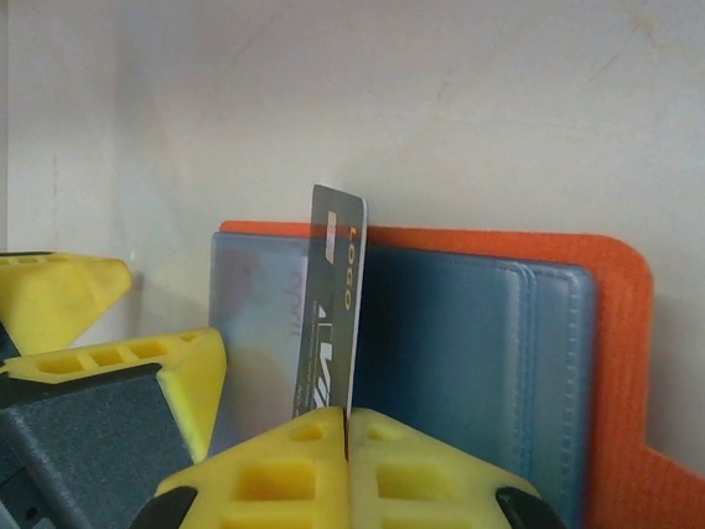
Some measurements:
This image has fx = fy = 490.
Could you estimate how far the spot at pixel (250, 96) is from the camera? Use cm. It's 16.7 centimetres away.
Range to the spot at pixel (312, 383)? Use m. 0.121 metres, roughly.
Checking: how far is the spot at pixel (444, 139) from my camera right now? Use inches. It's roughly 4.4 inches from the lens.
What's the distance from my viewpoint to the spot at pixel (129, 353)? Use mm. Its depth is about 137 millimetres.
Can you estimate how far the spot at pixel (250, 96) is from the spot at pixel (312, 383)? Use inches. It's about 4.0 inches.
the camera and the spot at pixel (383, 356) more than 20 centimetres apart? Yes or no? No.
